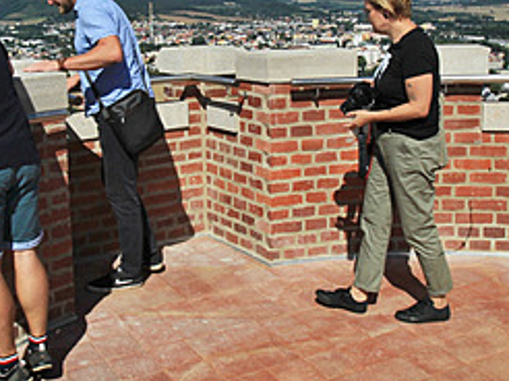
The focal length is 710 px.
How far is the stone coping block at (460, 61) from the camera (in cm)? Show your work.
Endpoints: (439, 59), (490, 60)
Real size: about 34.4 cm
Size in the image = sqrt((490 - 439)^2 + (60 - 59)^2) = 51 px
Distance = focal length * real size / size in the image = 710 * 34.4 / 51 = 478.9 cm
